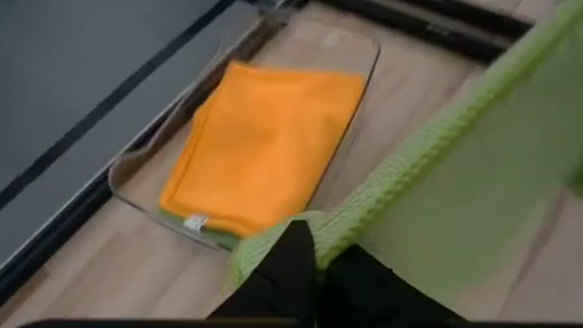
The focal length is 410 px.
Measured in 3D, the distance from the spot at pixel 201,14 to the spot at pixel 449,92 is 67 inches.
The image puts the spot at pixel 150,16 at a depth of 77 inches.
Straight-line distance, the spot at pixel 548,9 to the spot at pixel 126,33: 72 inches.
